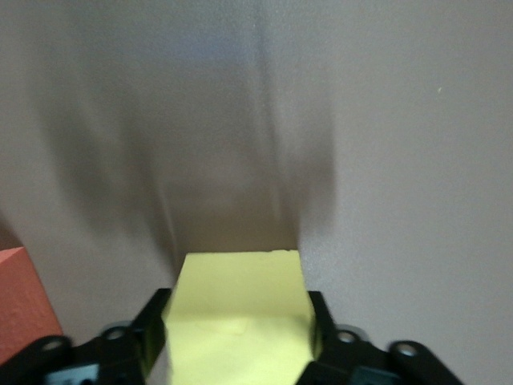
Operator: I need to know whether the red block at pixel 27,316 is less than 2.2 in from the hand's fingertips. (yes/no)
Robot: No
